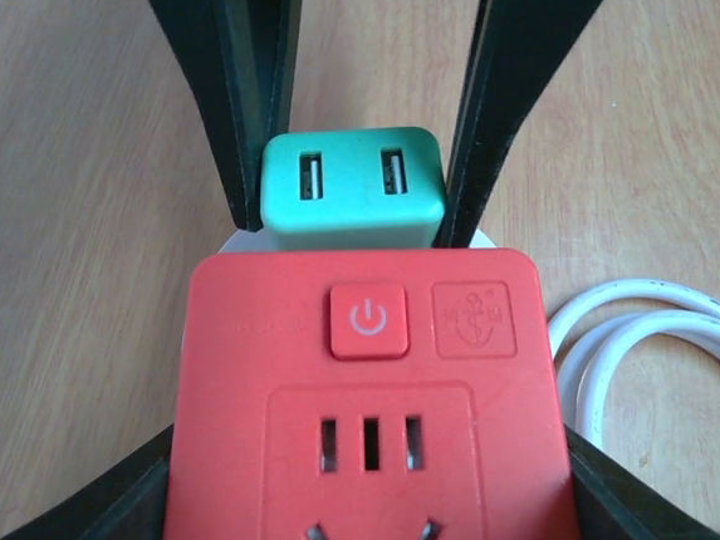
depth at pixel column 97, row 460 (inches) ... 6
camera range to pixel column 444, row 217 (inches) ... 4
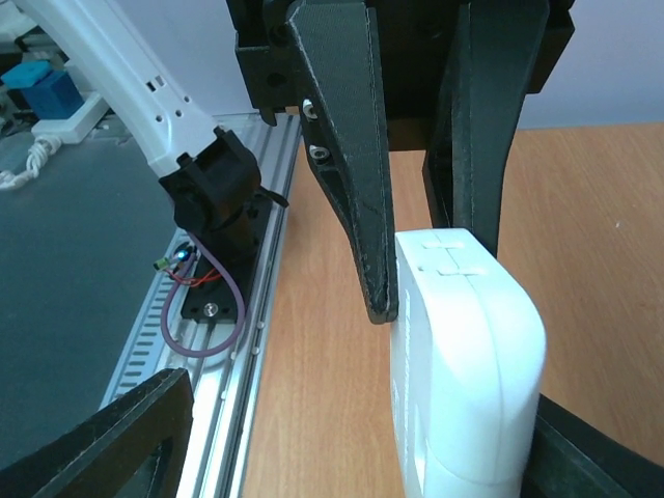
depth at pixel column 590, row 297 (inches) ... 16
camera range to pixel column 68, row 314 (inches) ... 18
